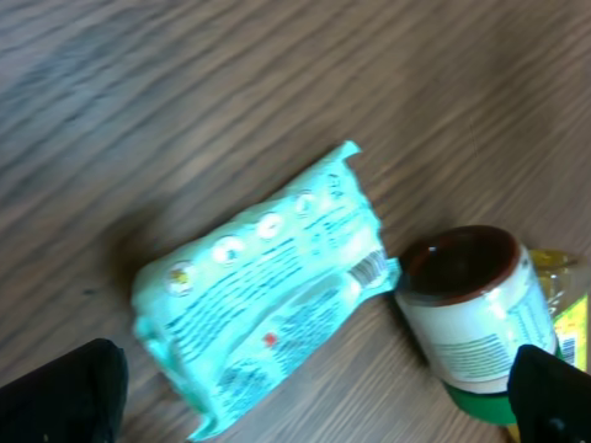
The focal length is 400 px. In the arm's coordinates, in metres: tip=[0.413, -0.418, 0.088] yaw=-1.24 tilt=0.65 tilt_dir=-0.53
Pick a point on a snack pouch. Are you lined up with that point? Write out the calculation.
Snack pouch: pixel (250, 295)
Where the gripper would land, going straight down: (223, 301)
Gap right in the image ≈ 0.013 m
Gap up in the image ≈ 0.000 m
Image right, in the arm's axes = (cos(yaw), sin(yaw)) = (cos(-1.24), sin(-1.24)) = (0.325, -0.946)
Image up, in the arm's axes = (-sin(yaw), cos(yaw)) = (0.946, 0.325)
Move = gap right · image right + gap up · image up = 0.013 · (0.325, -0.946) + 0.000 · (0.946, 0.325) = (0.004, -0.012) m
New position = tip + move = (0.413, -0.418) + (0.004, -0.012) = (0.417, -0.430) m
Length of the move = √(0.004² + (-0.012)²) = 0.013 m
Lined up (within 0.02 m)? 0.013 < 0.02, so yes
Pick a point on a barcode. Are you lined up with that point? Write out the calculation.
Barcode: pixel (369, 271)
Where the gripper would land, going straight down: (223, 301)
Gap right in the image ≈ 0.074 m
Gap up in the image ≈ 0.005 m
Image right, in the arm's axes = (cos(yaw), sin(yaw)) = (cos(-1.24), sin(-1.24)) = (0.325, -0.946)
Image up, in the arm's axes = (-sin(yaw), cos(yaw)) = (0.946, 0.325)
Move = gap right · image right + gap up · image up = 0.074 · (0.325, -0.946) + 0.005 · (0.946, 0.325) = (0.029, -0.068) m
New position = tip + move = (0.413, -0.418) + (0.029, -0.068) = (0.442, -0.486) m
Length of the move = √(0.029² + (-0.068)²) = 0.074 m
Lined up (within 0.02 m)? 0.074 ≥ 0.02, so no
